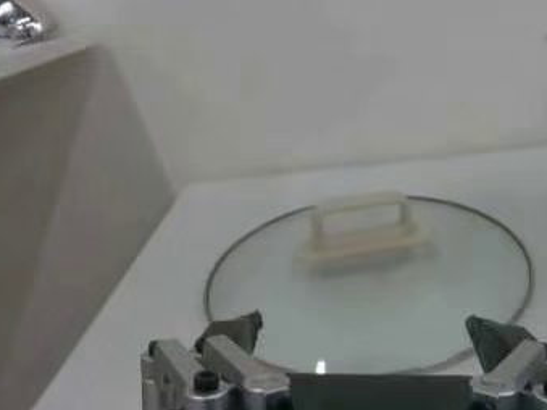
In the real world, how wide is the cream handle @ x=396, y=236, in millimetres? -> 51 millimetres
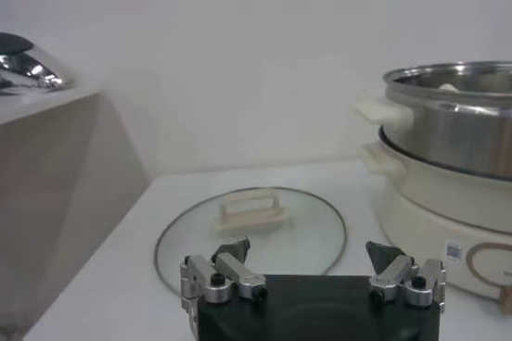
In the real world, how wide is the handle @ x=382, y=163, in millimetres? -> 33 millimetres
